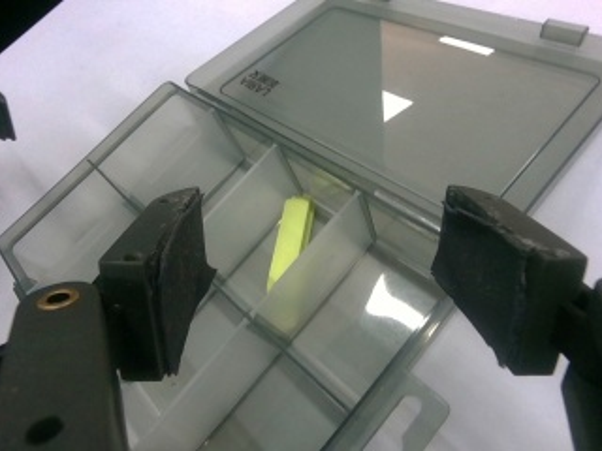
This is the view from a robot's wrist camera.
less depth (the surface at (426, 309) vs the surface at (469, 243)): the surface at (469, 243)
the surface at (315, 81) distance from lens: 258 mm
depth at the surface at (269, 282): 184 mm
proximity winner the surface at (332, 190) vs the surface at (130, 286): the surface at (130, 286)
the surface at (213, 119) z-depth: 211 mm
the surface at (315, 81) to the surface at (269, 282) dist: 140 mm
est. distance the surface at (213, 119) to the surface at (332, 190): 72 mm
